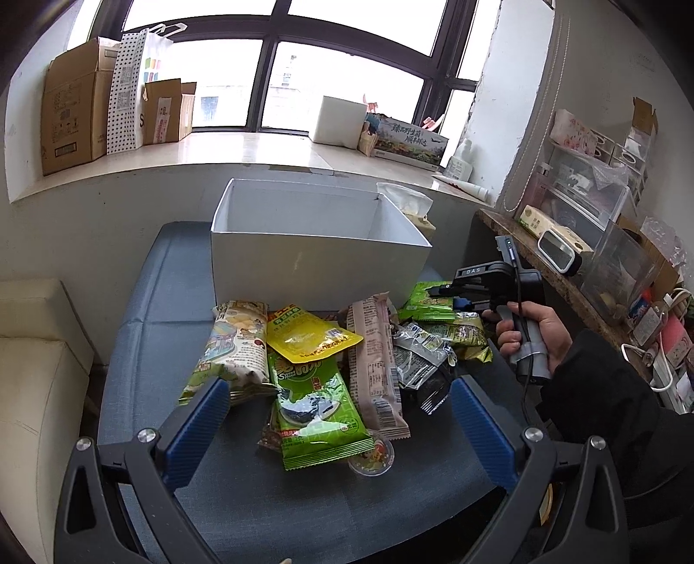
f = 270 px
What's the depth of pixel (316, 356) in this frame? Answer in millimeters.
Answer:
Roughly 260 mm.
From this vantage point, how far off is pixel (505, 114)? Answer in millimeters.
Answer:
Roughly 595 mm.
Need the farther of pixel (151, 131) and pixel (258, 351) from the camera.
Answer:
Pixel (151, 131).
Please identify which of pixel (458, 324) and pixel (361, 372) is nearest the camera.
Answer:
Pixel (361, 372).
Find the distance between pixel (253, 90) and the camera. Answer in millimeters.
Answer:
Roughly 730 mm.
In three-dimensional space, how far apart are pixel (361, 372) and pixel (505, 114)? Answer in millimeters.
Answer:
Roughly 924 mm.
